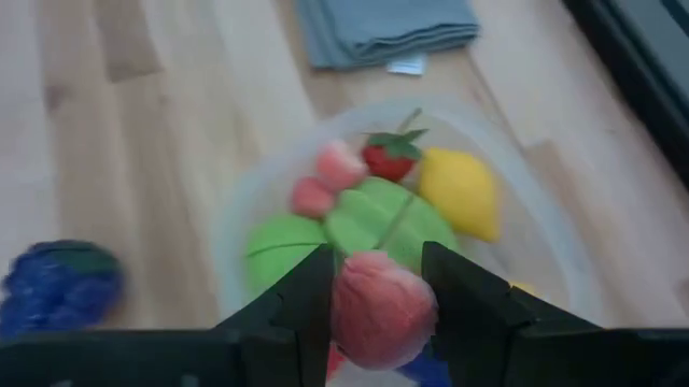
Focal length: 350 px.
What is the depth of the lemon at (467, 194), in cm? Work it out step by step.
Actual size ≈ 4.3 cm
Endpoints: (419, 190), (498, 198)
Size in the image = √((498 − 419)² + (198 − 190)²) = 79 px
Depth = focal length × actual size / size in the image = 350 × 4.3 / 79 = 19.1 cm
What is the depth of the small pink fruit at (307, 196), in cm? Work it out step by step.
Actual size ≈ 2.5 cm
Endpoints: (292, 192), (334, 203)
Size in the image = √((334 − 292)² + (203 − 192)²) = 43 px
Depth = focal length × actual size / size in the image = 350 × 2.5 / 43 = 20.3 cm
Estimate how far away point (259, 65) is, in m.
0.259
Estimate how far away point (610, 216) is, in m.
0.233
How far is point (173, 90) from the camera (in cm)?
25.0
